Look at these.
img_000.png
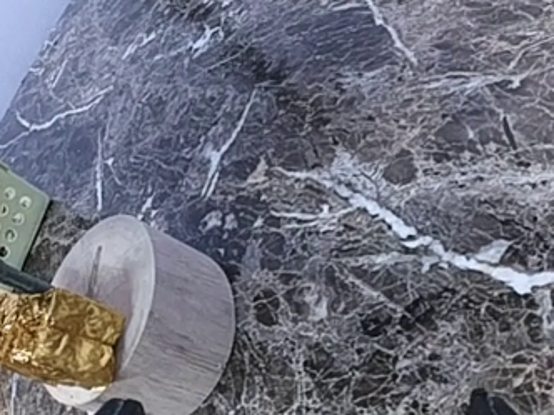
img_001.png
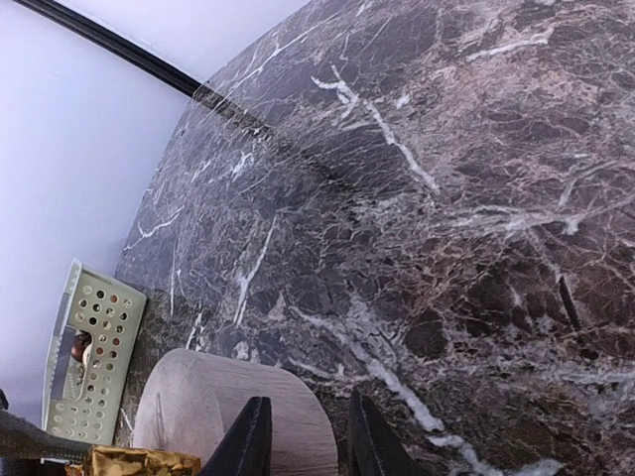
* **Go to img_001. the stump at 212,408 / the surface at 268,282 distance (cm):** 9.4
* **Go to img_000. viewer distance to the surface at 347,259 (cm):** 23.5
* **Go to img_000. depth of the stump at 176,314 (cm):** 23.4
